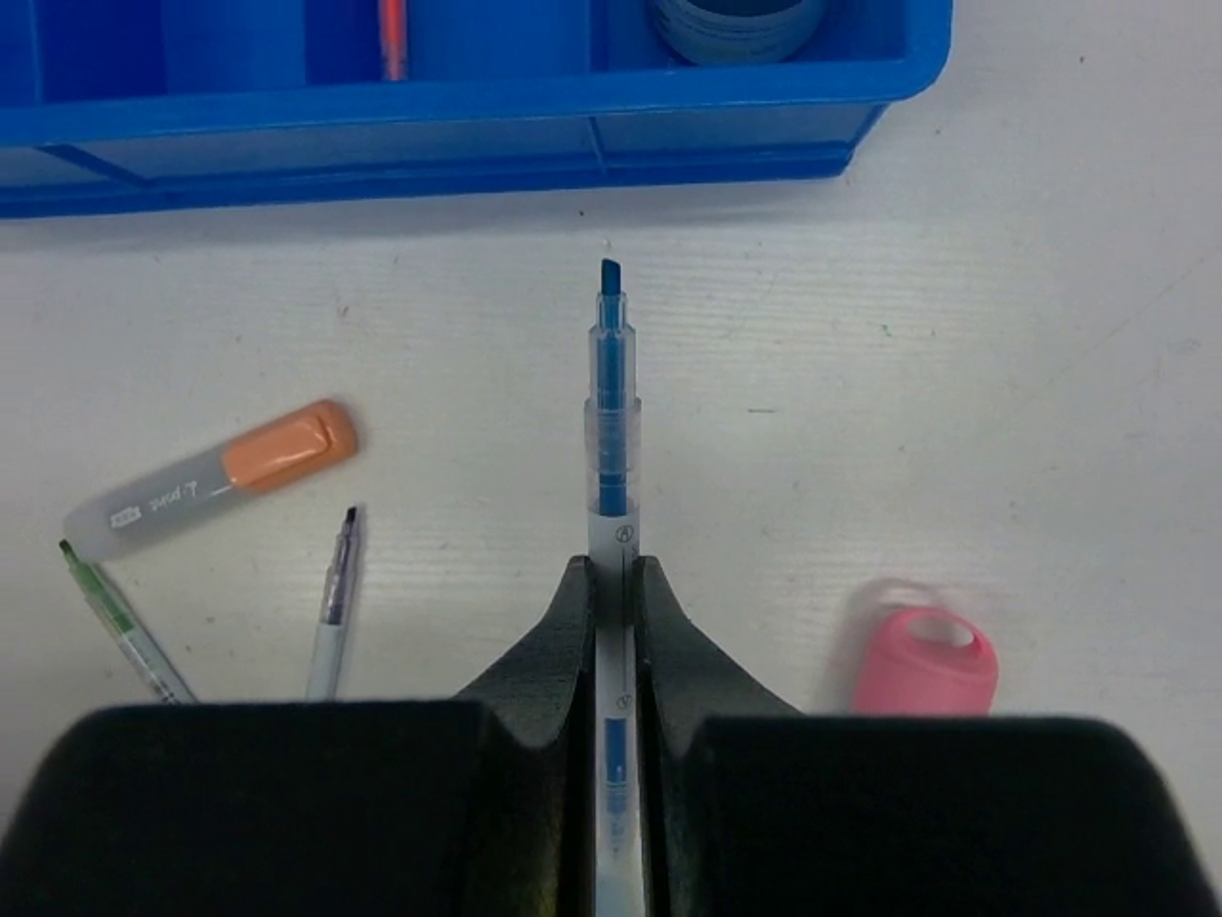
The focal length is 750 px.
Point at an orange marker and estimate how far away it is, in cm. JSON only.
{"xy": [312, 438], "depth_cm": 26.9}
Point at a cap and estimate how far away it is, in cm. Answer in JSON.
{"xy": [913, 677], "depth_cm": 24.1}
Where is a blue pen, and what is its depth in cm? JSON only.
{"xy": [613, 409], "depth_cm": 12.3}
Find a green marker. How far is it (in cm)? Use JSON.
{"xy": [138, 644], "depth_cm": 29.2}
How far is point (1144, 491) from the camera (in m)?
0.266
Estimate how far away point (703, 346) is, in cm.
27.2
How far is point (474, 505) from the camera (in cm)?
28.3
